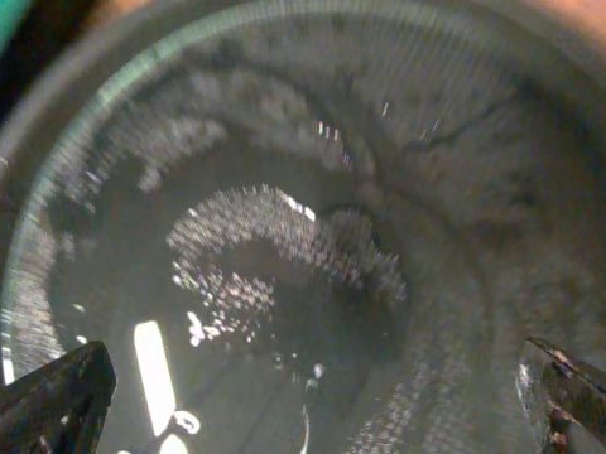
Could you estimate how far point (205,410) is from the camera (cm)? Somewhere near 20.1 centimetres.
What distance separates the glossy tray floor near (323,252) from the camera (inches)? I'd say 7.9 inches.
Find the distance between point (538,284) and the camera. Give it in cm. The camera is 19.0 centimetres from point (538,284).
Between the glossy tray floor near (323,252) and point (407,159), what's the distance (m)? They're about 0.061 metres apart.
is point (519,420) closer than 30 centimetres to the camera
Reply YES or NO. YES
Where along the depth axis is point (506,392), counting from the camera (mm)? Approximately 189 millimetres.
